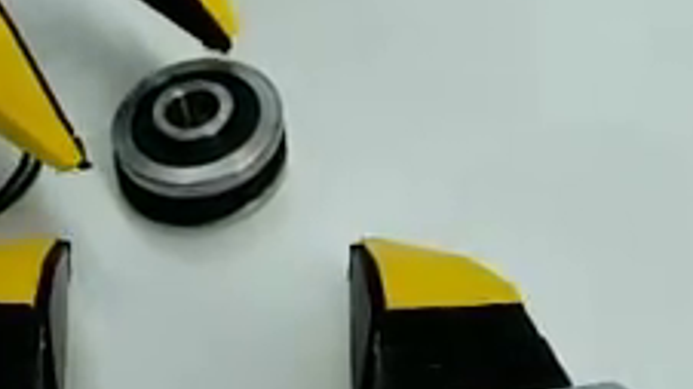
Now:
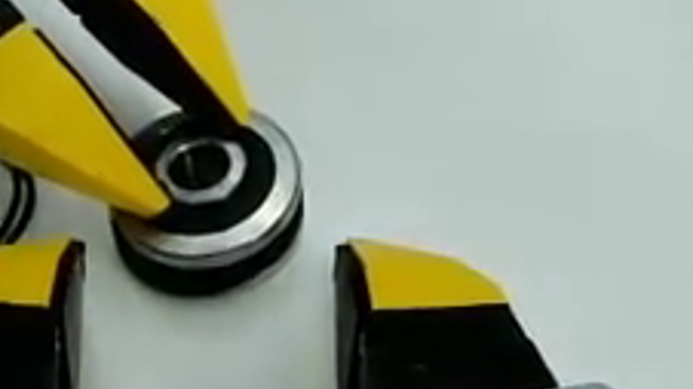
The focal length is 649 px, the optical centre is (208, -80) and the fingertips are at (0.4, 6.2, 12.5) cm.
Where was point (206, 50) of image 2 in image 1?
out of view
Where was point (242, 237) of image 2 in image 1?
[227, 168]
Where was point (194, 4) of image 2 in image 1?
out of view
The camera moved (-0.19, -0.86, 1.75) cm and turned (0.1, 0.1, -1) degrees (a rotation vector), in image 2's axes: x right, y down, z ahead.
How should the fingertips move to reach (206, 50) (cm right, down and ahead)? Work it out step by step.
Same point in image 1: out of view, so can't triangulate
Depth ≈ 13.7 cm
Right of the camera = (x − centre x) × depth / focal length = (206 − 208) × 13.7 / 649 = 0.0 cm
Down from the camera = (y − centre y) × depth / focal length = (50 − (-80)) × 13.7 / 649 = 2.7 cm
From the fingertips = (right, down, depth) − fingertips = (0.0, 2.7, 13.7) − (0.4, 6.2, 12.5) = (-0.4, -3.5, 1.2) cm
Between the fingers? no
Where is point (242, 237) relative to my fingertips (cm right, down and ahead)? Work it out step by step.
Same point in image 1: (227, 168)
Lens distortion: too large to triangulate
Depth ≈ 11.7 cm
Right of the camera ≈ 0.7 cm
Down from the camera ≈ 6.2 cm
From the fingertips = (right, down, depth) − fingertips = (0.7, 6.2, 11.7) − (0.4, 6.2, 12.5) = (0.3, 0.0, -0.8) cm
Between the fingers? yes
